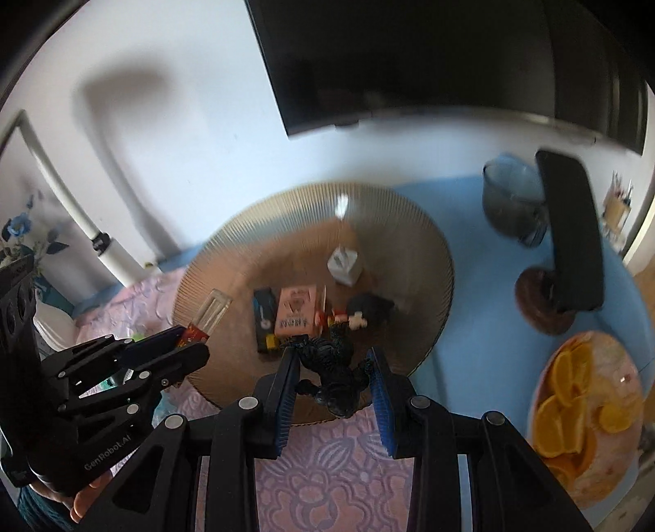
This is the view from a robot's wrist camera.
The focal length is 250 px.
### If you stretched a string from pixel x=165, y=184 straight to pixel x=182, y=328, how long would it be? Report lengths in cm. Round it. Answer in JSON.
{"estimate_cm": 29}

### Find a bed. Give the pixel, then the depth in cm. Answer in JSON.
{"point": null, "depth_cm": null}

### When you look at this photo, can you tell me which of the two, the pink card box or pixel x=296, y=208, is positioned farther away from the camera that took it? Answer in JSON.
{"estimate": "pixel x=296, y=208"}

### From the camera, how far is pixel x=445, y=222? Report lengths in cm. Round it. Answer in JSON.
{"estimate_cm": 33}

